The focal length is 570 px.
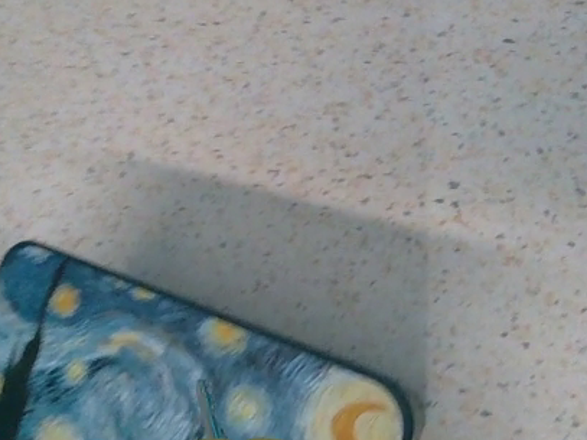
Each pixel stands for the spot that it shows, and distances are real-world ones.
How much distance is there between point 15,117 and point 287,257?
0.208 metres

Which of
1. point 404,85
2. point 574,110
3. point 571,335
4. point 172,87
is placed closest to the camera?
point 571,335

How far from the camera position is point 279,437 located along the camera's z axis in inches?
6.74

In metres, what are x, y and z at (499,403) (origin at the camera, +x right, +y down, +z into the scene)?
(0.080, 0.072, 0.226)

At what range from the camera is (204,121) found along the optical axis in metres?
0.302

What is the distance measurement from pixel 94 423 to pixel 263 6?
9.02 inches

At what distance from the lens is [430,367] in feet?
0.775

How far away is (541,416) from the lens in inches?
8.68

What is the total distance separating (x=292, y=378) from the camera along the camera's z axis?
17.5 centimetres

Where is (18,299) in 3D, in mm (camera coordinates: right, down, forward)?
(-110, 32, 214)

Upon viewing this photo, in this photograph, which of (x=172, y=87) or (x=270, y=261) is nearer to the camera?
(x=270, y=261)

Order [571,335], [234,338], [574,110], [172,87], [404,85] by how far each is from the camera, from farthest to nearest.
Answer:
[172,87], [404,85], [574,110], [571,335], [234,338]

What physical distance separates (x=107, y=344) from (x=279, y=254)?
0.322 ft

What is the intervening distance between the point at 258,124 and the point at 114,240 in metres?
0.099

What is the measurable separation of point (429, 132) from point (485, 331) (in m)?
0.091

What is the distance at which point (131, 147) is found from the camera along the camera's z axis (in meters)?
0.312

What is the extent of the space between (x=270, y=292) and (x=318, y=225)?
38 mm

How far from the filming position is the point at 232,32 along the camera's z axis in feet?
1.027

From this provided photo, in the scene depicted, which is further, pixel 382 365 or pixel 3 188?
pixel 3 188

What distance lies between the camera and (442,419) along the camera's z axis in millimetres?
230

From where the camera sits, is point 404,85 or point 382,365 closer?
point 382,365

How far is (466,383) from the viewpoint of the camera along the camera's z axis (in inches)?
9.09

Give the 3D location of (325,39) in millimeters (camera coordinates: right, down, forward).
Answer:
(15, -90, 294)
